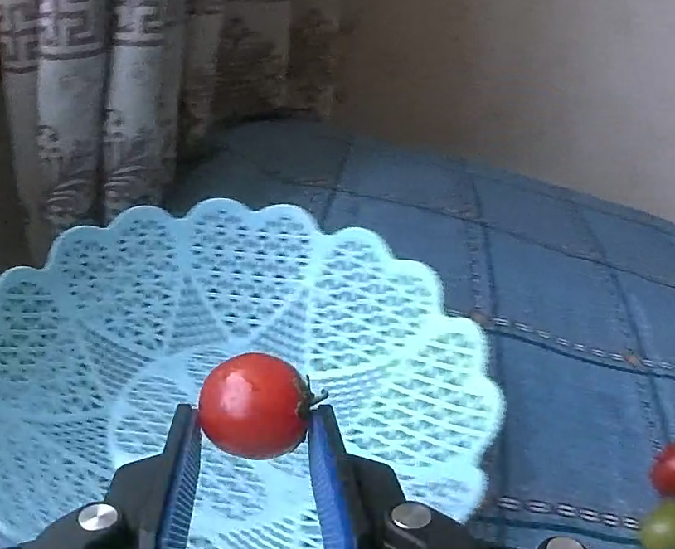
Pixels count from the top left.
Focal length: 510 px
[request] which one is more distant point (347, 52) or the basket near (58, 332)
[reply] Point (347, 52)
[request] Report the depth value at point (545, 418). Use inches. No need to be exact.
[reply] 10 inches
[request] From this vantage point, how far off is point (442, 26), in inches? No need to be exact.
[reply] 40 inches
